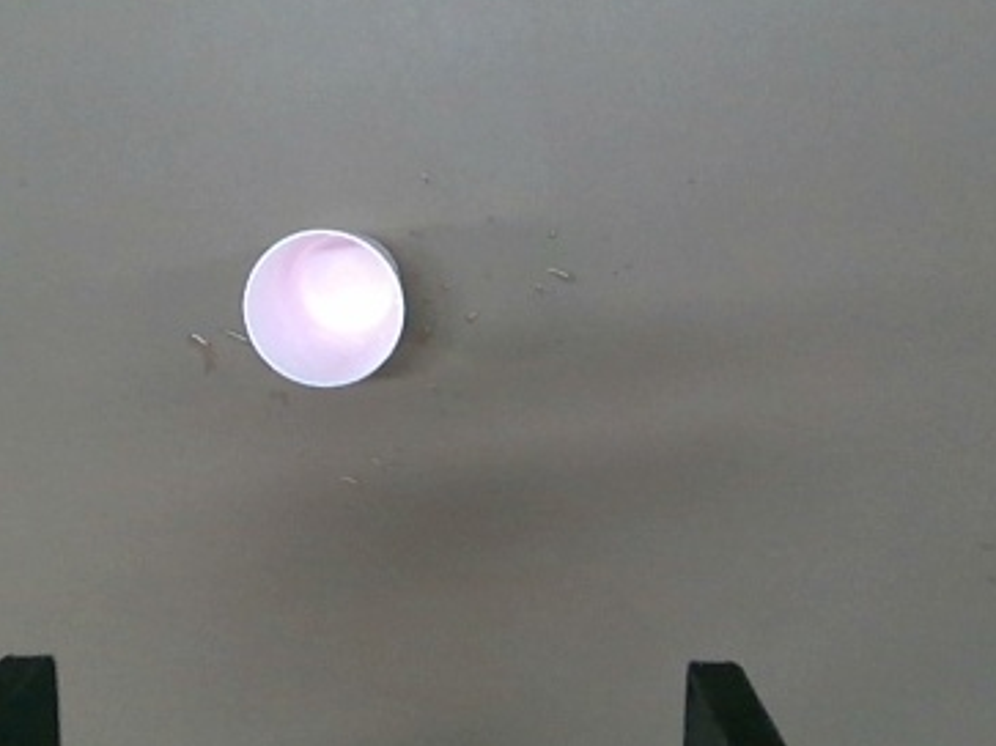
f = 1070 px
Operator: In which direction and by how much should the end effector translate sideways to align with the pink cup, in m? A rough figure will do. Leave out the unit. Use signs: + is right.
Robot: -0.06
Operator: How far back from the lens is the pink cup, in m? A rough figure will do. Leave out the unit.
Robot: 0.57
